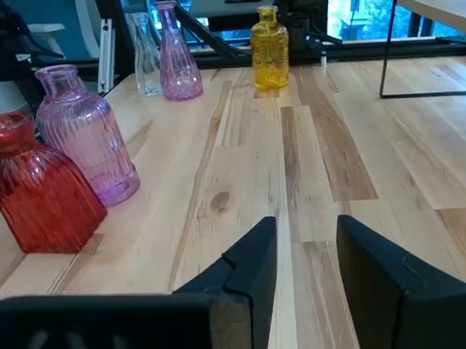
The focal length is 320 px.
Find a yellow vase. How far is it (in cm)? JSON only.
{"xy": [268, 33], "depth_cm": 51.0}
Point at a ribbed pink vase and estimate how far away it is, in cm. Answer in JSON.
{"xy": [76, 122], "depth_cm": 26.6}
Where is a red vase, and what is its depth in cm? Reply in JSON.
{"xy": [52, 209], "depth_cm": 24.6}
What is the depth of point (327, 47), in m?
0.676
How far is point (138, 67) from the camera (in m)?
0.550
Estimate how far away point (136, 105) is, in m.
0.527
